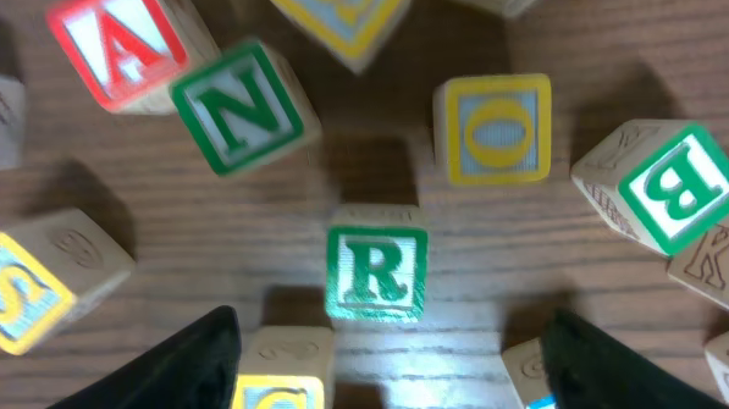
Suppose the pale block located at 62,264 is centered in the frame; which way should the camera turn to center the green block located at 239,98 instead, left or right?
right

After turning the picture upside down, would the green block located at 239,98 end up nearer the bottom edge than the pale block located at 62,264?
yes

If a tool sweeps the yellow block located at 27,272 leftward in the camera image, does the yellow block located at 27,272 get closer to the green block located at 239,98?
no

Reading the picture downward from its upper edge, which comes last, the green block located at 239,98 or the yellow block located at 27,272?
the yellow block

